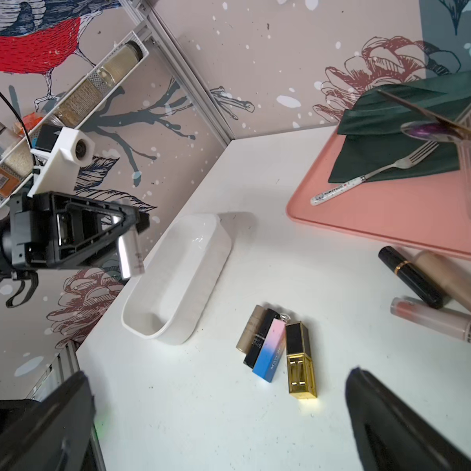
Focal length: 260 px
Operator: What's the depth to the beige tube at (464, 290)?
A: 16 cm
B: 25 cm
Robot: B
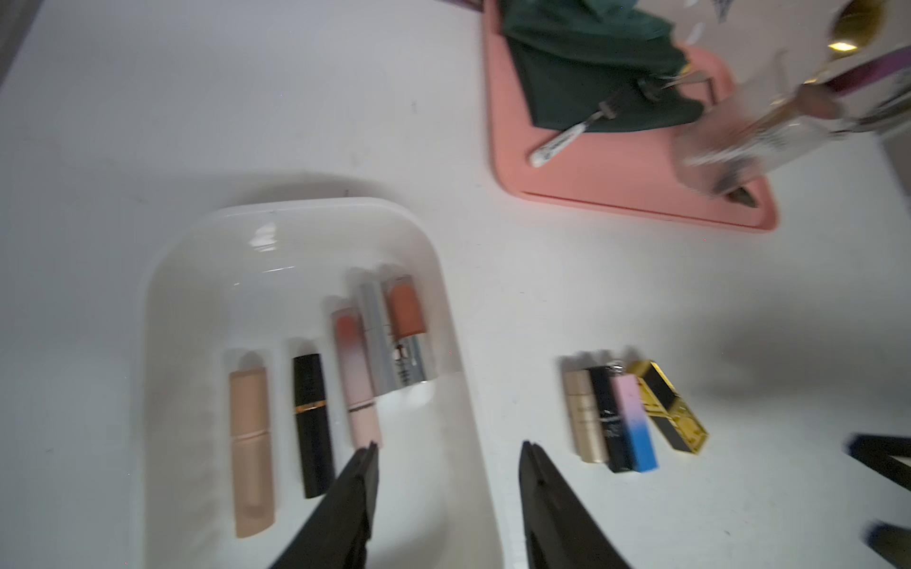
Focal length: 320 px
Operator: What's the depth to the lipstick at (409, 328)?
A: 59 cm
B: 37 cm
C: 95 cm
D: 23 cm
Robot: D
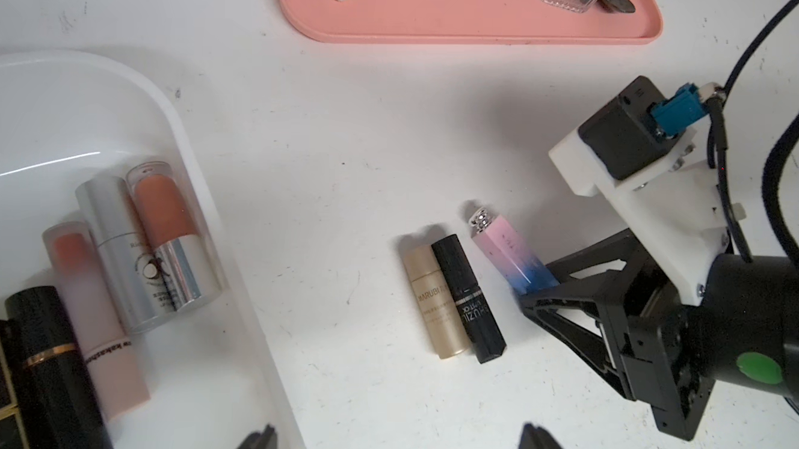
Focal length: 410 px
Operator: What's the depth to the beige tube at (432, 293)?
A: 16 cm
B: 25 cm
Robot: B
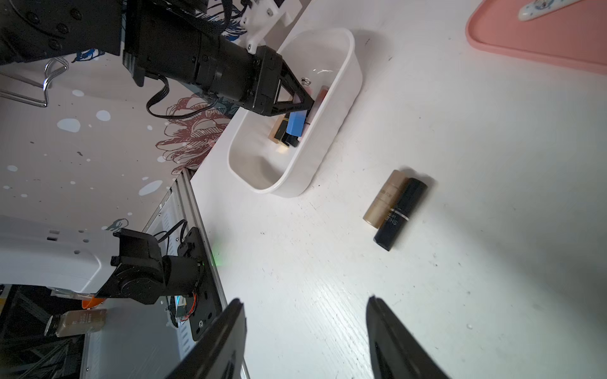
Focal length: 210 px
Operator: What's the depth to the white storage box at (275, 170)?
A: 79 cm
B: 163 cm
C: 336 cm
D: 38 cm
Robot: D
